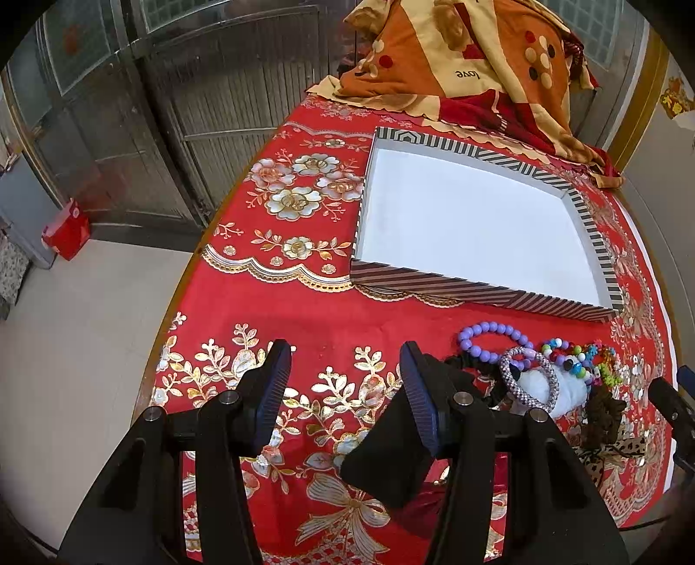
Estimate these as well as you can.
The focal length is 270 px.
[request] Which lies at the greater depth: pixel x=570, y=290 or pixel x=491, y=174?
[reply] pixel x=491, y=174
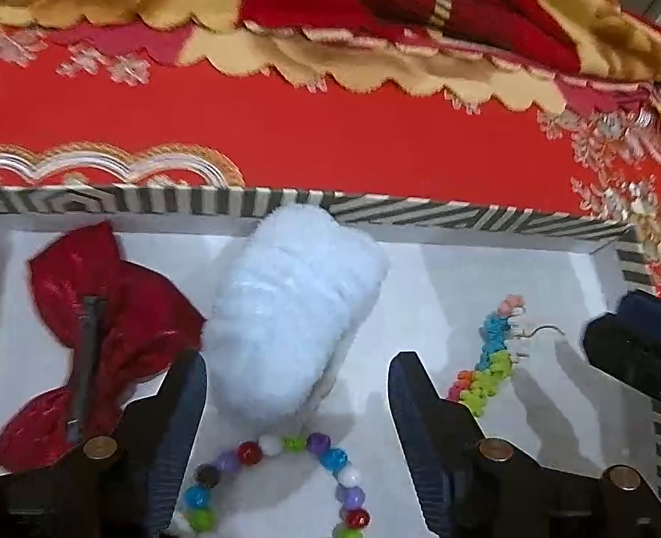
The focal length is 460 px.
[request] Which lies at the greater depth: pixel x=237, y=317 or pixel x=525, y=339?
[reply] pixel x=525, y=339
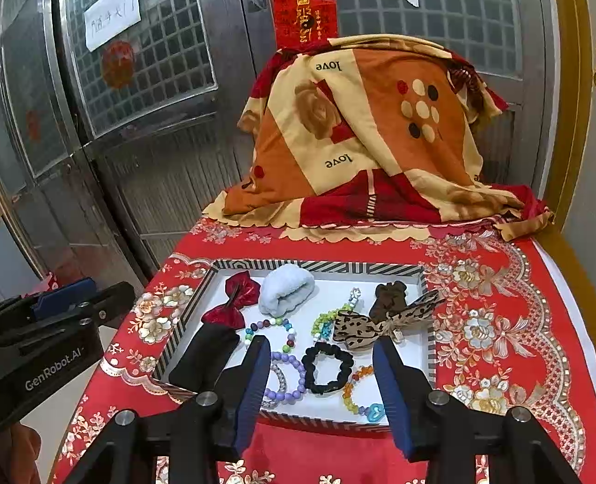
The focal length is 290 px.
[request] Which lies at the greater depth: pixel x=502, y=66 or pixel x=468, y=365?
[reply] pixel x=502, y=66
